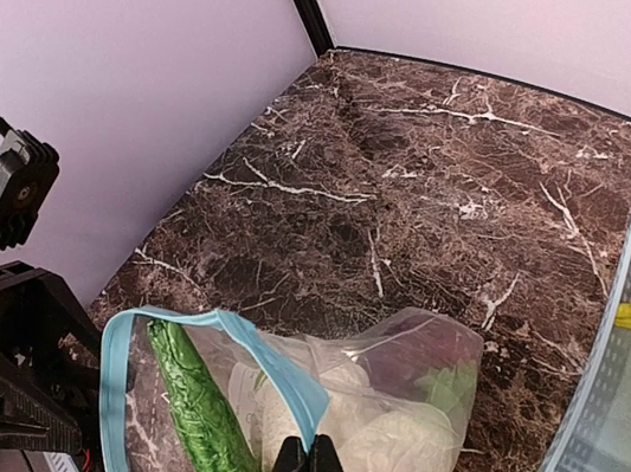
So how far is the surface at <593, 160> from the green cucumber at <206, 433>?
0.50 m

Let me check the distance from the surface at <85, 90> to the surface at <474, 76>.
0.57 m

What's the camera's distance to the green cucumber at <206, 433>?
0.15 m

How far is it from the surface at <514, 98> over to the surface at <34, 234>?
0.71 m

